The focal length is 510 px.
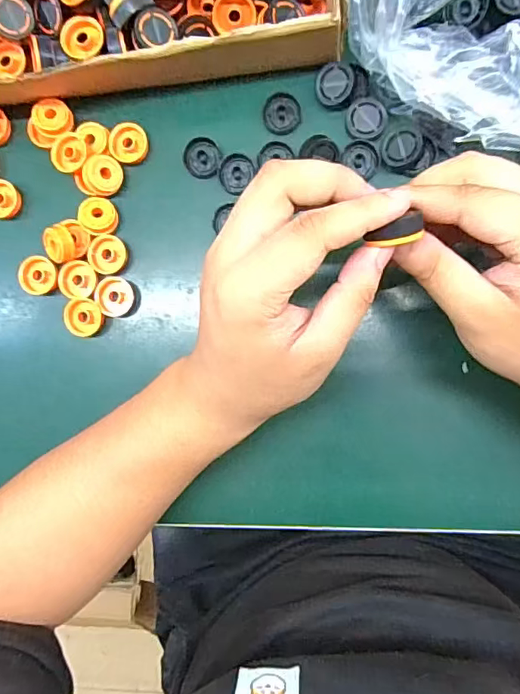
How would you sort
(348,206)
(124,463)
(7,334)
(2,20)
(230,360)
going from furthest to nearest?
1. (7,334)
2. (2,20)
3. (124,463)
4. (230,360)
5. (348,206)

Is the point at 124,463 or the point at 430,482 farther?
the point at 430,482

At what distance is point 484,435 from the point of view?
0.33 meters

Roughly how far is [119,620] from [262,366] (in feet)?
2.96

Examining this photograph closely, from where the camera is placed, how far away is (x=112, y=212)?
1.130ft

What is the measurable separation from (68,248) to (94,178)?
0.05 meters

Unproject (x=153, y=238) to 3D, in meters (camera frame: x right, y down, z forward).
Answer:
(-0.072, -0.074, 0.349)

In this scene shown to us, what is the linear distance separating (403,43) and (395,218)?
0.14m

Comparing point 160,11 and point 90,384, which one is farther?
point 90,384

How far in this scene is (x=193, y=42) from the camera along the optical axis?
0.953ft

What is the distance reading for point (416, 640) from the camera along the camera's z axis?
335 millimetres

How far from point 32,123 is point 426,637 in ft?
1.41

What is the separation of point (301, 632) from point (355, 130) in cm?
33.2

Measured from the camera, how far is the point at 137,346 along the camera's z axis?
35.0 cm

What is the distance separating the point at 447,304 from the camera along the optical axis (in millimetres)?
235

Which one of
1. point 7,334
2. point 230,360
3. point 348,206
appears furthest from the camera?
point 7,334

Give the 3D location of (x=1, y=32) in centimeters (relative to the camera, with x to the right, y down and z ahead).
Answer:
(-15.4, -18.8, 30.5)

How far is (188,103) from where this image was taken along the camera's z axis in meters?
0.35

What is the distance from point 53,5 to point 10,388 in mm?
247

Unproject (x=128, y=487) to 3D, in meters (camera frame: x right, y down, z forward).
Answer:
(-0.071, 0.075, 0.275)

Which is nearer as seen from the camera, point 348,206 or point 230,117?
point 348,206

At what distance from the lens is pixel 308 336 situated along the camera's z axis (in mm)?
228

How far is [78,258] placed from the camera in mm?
344
